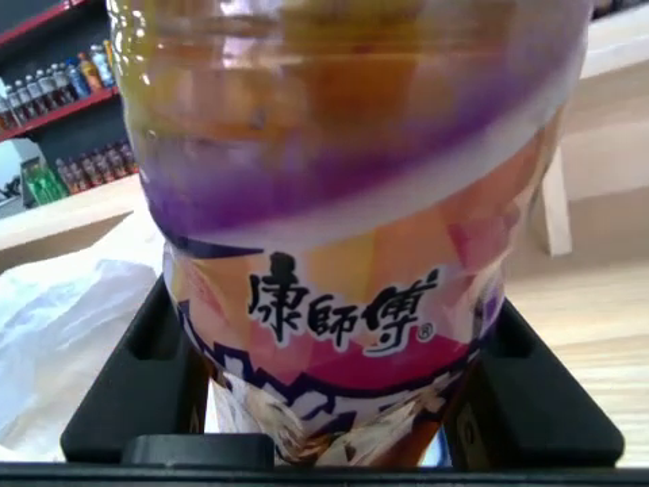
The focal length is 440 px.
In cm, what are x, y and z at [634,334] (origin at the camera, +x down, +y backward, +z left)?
(6.5, -33.7, -22.0)

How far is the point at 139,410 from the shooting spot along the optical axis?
69mm

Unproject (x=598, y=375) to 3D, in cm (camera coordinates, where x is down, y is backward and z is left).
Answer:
(8.9, -31.5, -18.3)

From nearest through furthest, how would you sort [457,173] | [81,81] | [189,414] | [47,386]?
[457,173] < [189,414] < [47,386] < [81,81]

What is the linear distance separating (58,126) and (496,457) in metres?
2.411

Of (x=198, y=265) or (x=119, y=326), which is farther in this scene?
(x=119, y=326)

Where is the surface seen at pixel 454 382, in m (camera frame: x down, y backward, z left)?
(0.025, -0.082, -0.023)

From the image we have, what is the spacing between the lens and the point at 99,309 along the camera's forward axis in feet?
1.631

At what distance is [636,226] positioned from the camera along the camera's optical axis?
44.5cm

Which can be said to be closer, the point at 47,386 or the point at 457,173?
the point at 457,173

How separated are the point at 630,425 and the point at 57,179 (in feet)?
7.690

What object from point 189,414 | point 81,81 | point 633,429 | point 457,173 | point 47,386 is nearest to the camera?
point 457,173

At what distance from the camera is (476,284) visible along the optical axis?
70 millimetres

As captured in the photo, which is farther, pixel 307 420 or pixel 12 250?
pixel 12 250

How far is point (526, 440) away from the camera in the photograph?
69 millimetres

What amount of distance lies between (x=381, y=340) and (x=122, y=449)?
0.042 m

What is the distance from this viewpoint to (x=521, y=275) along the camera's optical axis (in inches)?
17.21

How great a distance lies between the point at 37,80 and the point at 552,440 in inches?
87.59

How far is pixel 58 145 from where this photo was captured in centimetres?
205.2

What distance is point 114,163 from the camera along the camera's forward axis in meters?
1.919

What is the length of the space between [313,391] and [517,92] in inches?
2.03

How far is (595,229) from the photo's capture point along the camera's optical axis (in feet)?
1.519
